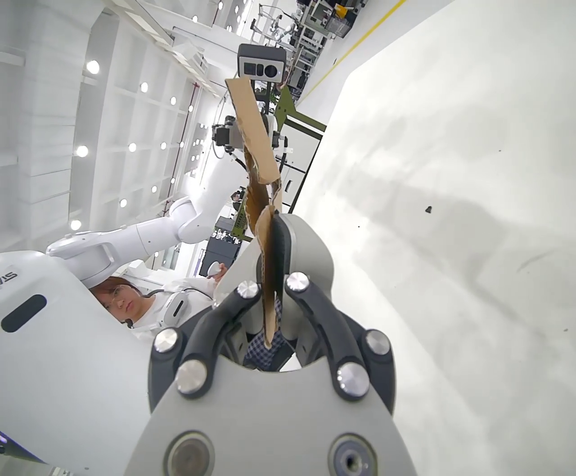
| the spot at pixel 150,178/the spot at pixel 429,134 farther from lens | the spot at pixel 150,178 |
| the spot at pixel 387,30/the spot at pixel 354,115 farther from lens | the spot at pixel 387,30 |
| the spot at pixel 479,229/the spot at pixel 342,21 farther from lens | the spot at pixel 342,21 |
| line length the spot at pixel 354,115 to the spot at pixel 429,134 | 27.6 cm |
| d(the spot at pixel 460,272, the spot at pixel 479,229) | 3.9 cm |
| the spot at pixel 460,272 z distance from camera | 17.4 cm |
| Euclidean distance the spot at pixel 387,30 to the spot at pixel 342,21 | 120.2 cm |
